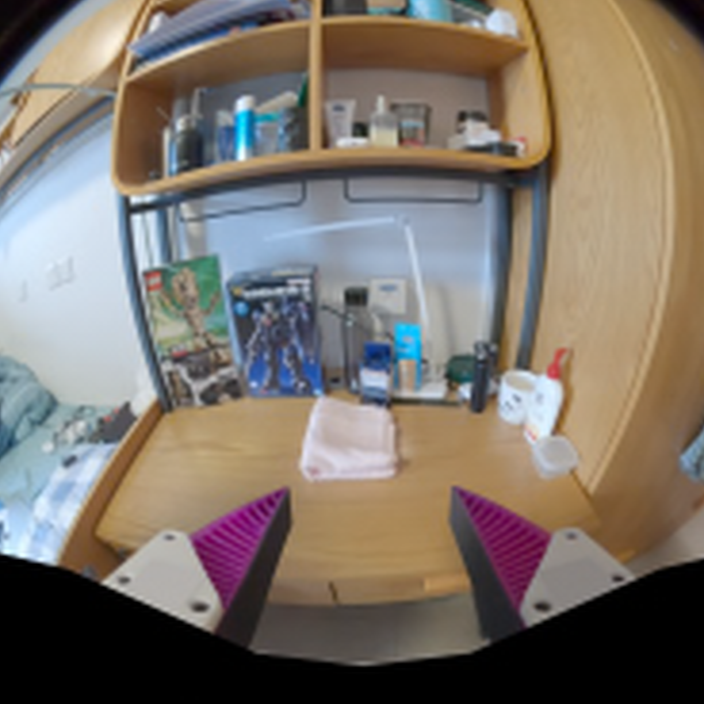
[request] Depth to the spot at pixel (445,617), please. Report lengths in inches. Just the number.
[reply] 34.4
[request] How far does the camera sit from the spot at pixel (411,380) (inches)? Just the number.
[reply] 30.3
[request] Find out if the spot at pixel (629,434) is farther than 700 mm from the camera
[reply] nope
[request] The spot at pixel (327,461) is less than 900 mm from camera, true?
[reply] yep
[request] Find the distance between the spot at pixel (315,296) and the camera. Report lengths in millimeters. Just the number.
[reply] 702
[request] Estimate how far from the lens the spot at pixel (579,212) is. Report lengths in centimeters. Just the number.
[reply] 45.3
